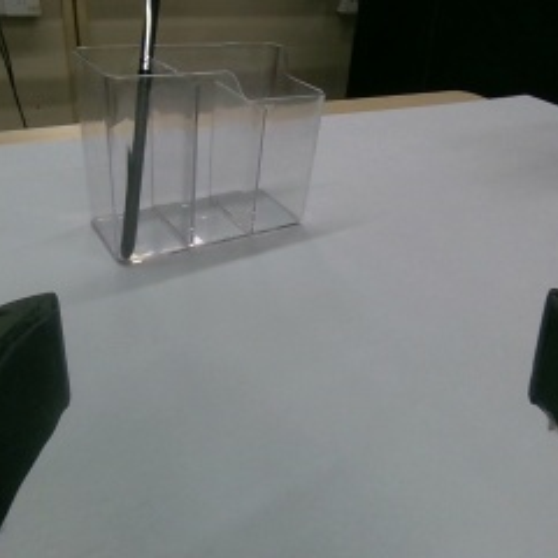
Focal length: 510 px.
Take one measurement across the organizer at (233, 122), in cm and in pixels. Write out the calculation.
Real size ≈ 11.7 cm
Opposite edges: (198, 44), (204, 244)
Size in pixels = √((204 − 198)² + (244 − 44)²) = 200 px
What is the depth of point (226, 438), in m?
0.192
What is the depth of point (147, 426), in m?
0.193
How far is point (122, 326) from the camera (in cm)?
23.7
